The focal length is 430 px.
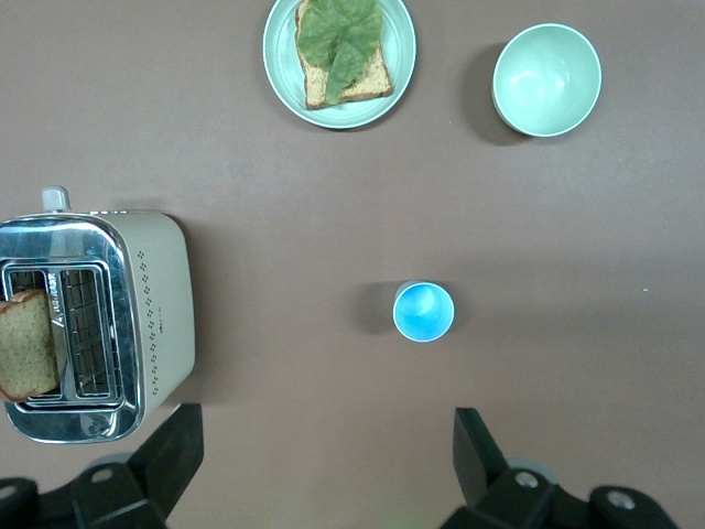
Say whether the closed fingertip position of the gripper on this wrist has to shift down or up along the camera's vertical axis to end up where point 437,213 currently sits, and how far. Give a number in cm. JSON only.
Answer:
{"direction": "up", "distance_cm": 14.2}

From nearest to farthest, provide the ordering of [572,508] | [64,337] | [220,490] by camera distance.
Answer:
1. [572,508]
2. [64,337]
3. [220,490]

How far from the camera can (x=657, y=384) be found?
2.110 feet

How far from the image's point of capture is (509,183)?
0.60m

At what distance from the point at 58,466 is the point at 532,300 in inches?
30.19

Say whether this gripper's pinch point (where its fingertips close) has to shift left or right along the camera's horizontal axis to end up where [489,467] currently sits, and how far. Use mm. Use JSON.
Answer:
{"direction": "right", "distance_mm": 46}

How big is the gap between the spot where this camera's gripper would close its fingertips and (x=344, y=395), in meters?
0.50

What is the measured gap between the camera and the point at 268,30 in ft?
1.81

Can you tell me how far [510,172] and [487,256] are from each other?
0.12 m

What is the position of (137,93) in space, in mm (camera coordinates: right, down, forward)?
(-300, -241, 580)

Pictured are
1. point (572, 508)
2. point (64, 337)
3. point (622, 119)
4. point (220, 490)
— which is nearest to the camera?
point (572, 508)

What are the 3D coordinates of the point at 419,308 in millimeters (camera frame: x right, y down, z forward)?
(90, 55, 609)

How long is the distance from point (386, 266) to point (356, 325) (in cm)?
9.8

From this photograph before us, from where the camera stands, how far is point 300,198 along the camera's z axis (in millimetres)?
602

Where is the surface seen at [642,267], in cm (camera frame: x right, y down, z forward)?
(41.8, -0.3, 61.7)

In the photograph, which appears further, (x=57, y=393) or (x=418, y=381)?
(x=418, y=381)

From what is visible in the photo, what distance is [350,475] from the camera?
2.176 ft

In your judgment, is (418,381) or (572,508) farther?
(418,381)

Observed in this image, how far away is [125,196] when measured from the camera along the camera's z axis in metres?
0.60

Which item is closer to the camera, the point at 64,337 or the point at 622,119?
the point at 64,337

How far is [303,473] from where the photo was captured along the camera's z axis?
0.66 m

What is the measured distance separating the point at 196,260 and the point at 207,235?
0.133 ft

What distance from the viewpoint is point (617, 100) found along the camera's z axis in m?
0.58

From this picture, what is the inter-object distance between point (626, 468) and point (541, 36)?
650 millimetres

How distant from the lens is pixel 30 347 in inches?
17.03

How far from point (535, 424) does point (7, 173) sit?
2.802 feet

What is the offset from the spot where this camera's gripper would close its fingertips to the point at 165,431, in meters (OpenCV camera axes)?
(-0.047, -0.014, -0.037)
